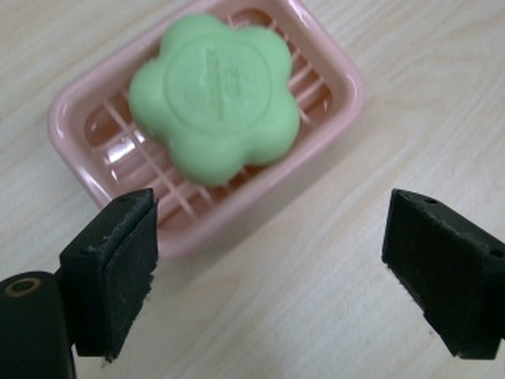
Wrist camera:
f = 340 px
the soap bar near x=215, y=106, width
[cm] Answer: 6.0
I need the actual distance from the pink soap dish near x=119, y=163 to the soap bar near x=215, y=106, not the on-screen one. [cm] Answer: 5.7
